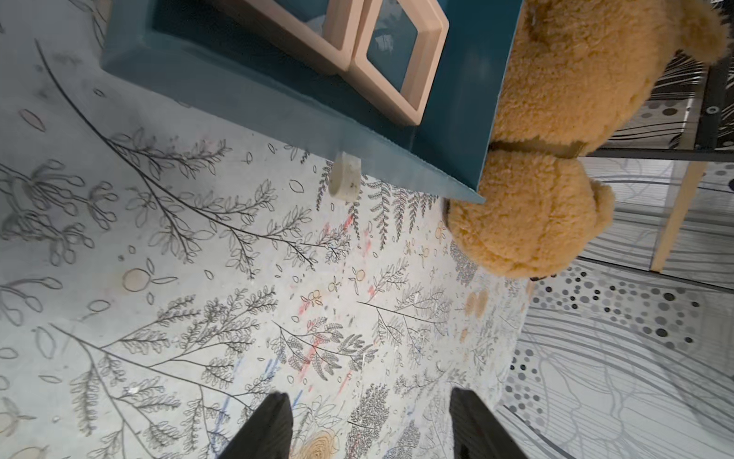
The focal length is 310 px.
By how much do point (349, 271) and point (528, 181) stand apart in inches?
6.28

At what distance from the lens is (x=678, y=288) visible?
0.613 metres

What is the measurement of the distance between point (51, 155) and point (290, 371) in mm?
152

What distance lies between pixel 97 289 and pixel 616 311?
32.40 inches

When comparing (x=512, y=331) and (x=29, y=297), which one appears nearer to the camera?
(x=29, y=297)

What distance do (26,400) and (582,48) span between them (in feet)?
1.139

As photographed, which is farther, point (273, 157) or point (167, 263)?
point (273, 157)

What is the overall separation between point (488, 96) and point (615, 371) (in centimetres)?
66.0

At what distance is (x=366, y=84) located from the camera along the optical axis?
0.581ft

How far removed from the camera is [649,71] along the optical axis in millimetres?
225

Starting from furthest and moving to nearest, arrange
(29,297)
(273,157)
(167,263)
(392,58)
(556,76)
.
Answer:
(556,76) > (392,58) > (273,157) > (167,263) > (29,297)

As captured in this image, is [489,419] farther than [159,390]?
No

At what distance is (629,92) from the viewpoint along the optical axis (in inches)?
8.96

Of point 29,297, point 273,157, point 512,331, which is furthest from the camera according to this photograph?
point 512,331

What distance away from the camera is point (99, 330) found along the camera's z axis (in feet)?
0.391

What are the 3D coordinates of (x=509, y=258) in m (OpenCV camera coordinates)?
(0.117, 0.022, 0.258)

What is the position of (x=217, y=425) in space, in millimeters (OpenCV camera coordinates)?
(-78, 96, 164)

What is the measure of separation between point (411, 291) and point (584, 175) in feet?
0.560

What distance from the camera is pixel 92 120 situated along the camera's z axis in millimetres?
106

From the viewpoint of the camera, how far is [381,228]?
0.782 ft

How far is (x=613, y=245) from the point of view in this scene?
2.293ft

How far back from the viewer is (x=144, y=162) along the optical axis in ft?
0.391

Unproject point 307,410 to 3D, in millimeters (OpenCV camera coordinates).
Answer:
(-40, 115, 214)
